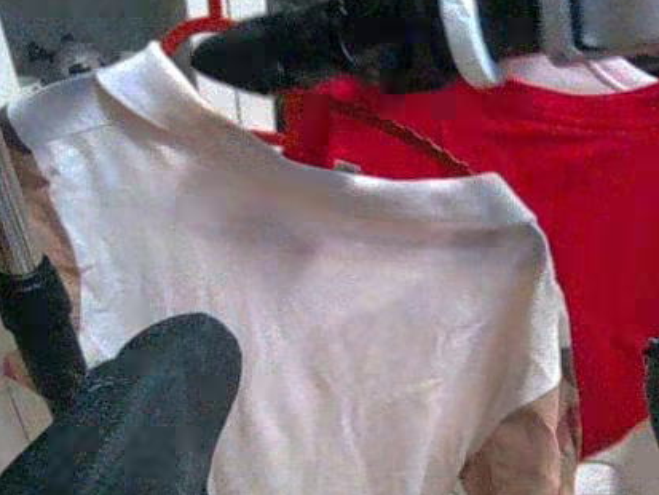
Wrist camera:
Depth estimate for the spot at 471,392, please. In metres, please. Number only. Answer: 0.401
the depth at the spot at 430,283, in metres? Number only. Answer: 0.368
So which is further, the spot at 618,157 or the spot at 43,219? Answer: spot at 618,157
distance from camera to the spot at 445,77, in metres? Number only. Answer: 0.258
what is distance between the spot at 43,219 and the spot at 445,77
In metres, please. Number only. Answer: 0.258
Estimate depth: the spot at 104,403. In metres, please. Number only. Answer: 0.073
